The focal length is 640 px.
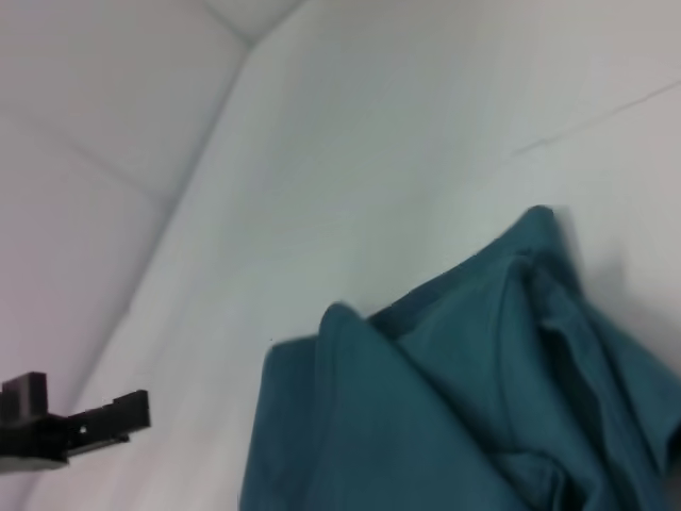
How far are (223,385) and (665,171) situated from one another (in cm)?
40.7

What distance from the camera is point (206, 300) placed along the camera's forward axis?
73.4cm

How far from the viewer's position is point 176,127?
1071 millimetres

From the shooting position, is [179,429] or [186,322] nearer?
[179,429]

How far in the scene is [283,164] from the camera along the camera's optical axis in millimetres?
787

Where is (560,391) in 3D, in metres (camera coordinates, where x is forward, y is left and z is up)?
(0.309, -0.101, -0.064)

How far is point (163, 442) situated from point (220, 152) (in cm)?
52.0

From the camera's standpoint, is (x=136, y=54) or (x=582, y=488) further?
(x=136, y=54)

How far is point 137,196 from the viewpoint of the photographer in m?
1.003

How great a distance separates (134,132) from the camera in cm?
102.1

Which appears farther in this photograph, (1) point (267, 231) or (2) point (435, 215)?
(1) point (267, 231)

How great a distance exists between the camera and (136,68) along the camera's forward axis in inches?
41.07

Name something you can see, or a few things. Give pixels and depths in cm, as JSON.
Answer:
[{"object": "shirt", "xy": [458, 405], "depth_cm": 35.2}]

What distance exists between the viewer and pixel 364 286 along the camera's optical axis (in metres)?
0.505

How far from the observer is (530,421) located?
1.007 ft

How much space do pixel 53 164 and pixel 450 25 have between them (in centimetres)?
60.6

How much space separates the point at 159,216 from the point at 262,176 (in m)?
0.277

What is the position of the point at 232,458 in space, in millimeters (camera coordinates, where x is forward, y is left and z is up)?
(514, 91, -159)
